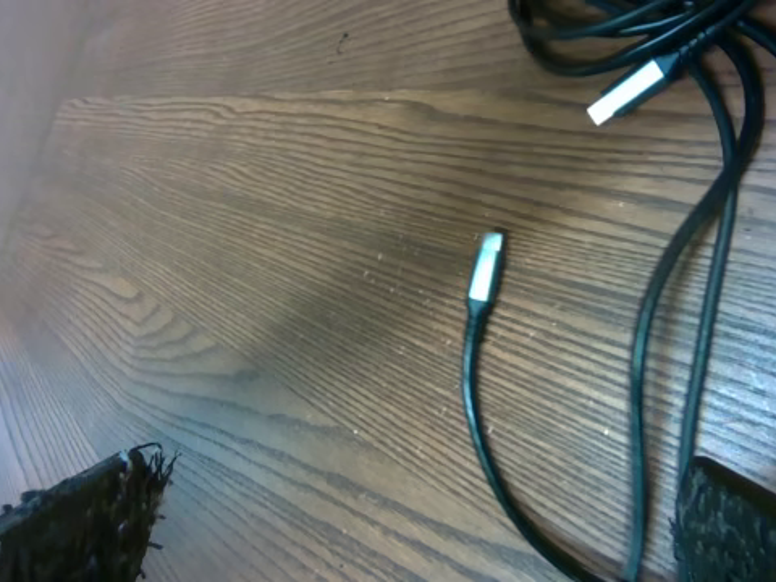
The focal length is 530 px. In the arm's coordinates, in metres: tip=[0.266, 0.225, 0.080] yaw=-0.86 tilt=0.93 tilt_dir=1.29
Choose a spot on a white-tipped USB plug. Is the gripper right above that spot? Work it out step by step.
White-tipped USB plug: pixel (650, 78)
Going straight down, the gripper lands at: (598, 470)
Offset right in the image ≈ 0.032 m
Offset up in the image ≈ 0.129 m
Image right, in the arm's axes = (cos(yaw), sin(yaw)) = (cos(-0.86), sin(-0.86)) = (0.652, -0.758)
Image up, in the arm's axes = (-sin(yaw), cos(yaw)) = (0.758, 0.652)
Move = offset right × image right + offset up × image up = 0.032 × (0.652, -0.758) + 0.129 × (0.758, 0.652) = (0.119, 0.060) m
Target = tip + move = (0.266, 0.225) + (0.119, 0.060) = (0.385, 0.285) m
Length of the move = √(0.119² + 0.060²) = 0.133 m
Lined up (within 0.02 m)? 0.133 ≥ 0.02, so no
